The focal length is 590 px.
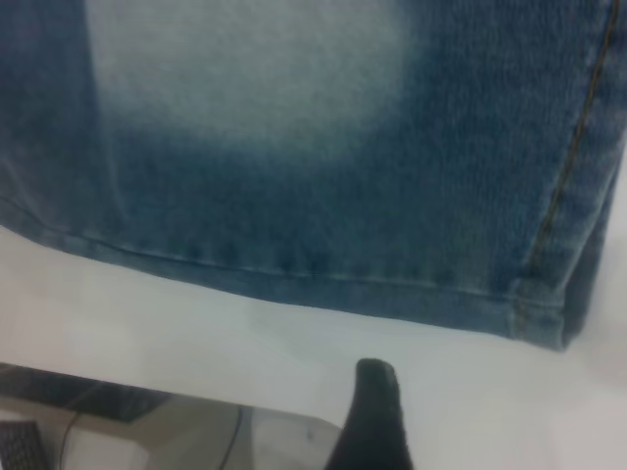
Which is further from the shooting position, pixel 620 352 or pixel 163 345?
pixel 163 345

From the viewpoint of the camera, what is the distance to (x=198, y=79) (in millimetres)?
274

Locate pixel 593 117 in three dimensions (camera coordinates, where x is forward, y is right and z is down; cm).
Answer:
(20.1, 9.5, -4.0)

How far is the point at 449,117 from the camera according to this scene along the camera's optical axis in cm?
22.3

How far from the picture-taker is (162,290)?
320mm

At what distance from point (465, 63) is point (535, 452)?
15.4 cm

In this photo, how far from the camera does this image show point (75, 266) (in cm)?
35.0

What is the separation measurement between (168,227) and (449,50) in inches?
6.31

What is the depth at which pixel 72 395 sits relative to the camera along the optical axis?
377mm

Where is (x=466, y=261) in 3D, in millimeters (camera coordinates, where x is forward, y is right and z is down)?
(230, 61, 9)

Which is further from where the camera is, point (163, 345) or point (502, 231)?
point (163, 345)

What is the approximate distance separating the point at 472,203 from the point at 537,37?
0.061 metres

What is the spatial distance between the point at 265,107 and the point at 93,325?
18.0 cm

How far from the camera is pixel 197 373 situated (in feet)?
1.055

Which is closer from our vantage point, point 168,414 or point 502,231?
point 502,231

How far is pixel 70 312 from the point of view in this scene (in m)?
0.362

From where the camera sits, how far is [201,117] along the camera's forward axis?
0.911ft

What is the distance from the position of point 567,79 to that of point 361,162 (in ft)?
0.264

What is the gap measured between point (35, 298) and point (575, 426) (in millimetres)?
310

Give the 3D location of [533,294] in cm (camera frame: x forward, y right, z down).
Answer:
(21.9, 8.2, 2.0)

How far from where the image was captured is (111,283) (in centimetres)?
33.8
